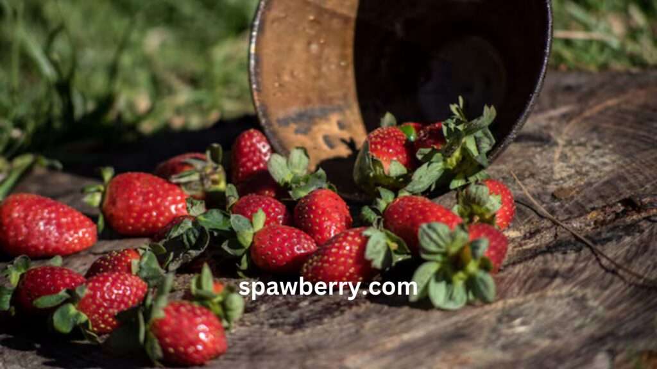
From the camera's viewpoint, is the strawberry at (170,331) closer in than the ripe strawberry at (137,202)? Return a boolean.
True
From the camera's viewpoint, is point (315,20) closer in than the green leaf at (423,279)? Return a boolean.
False
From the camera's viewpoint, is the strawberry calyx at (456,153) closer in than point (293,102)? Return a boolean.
True
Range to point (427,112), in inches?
~25.0 in
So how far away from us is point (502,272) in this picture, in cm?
~46.9 cm
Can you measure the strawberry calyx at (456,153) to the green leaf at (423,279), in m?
~0.085 m
